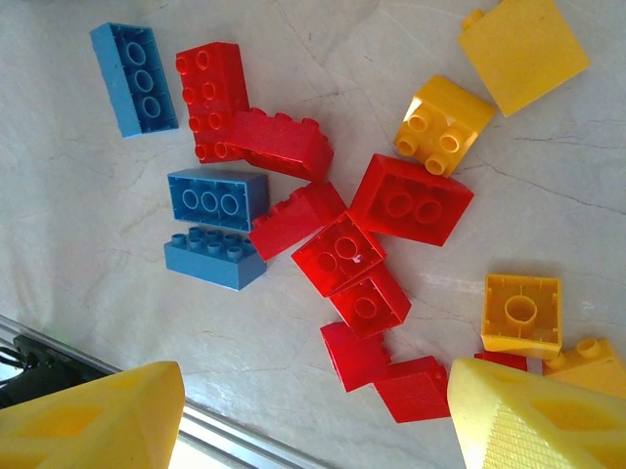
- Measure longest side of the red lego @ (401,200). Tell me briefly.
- Around 0.050 meters, longest side.
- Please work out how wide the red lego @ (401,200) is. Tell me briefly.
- About 0.034 meters, judging by the image.
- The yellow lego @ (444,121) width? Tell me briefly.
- Roughly 0.031 meters.
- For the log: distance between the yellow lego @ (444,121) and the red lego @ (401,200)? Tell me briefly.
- It comes to 0.040 meters.
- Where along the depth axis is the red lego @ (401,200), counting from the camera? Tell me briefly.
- It's about 0.182 meters away.
